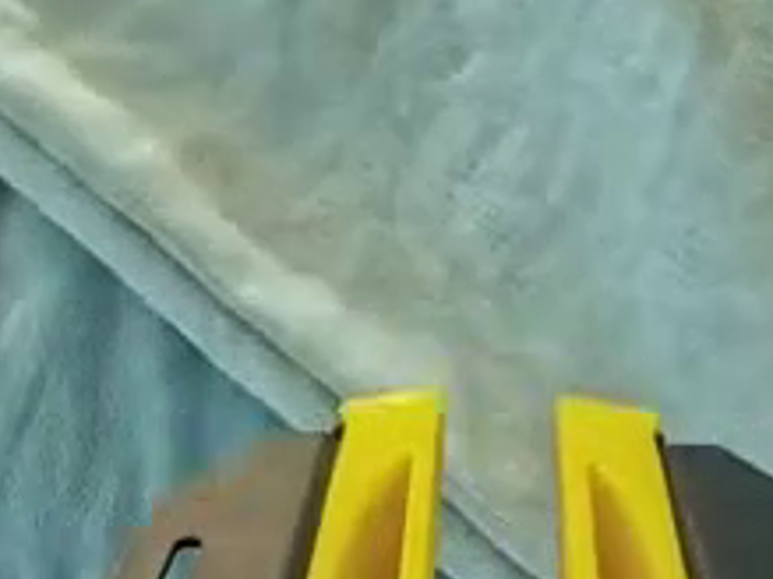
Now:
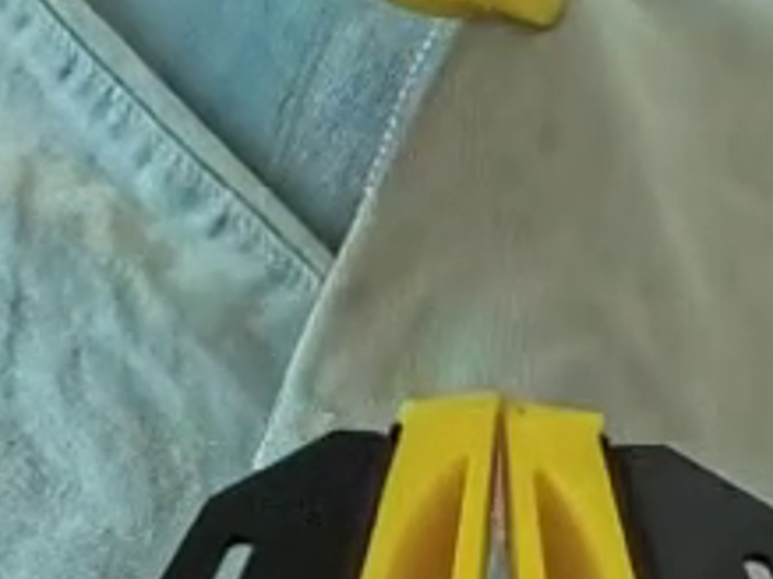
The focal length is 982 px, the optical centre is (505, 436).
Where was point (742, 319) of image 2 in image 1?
out of view
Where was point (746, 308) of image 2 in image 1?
out of view
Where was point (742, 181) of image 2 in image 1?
out of view
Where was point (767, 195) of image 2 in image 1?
out of view
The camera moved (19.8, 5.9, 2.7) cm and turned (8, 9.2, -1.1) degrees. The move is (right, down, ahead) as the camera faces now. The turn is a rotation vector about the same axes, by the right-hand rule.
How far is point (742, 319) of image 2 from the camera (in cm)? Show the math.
Match in image 1: out of view, so can't triangulate
Depth by eye: about 35.0 cm
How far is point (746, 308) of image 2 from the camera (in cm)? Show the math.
Match in image 1: out of view, so can't triangulate
Depth by eye: about 35.1 cm
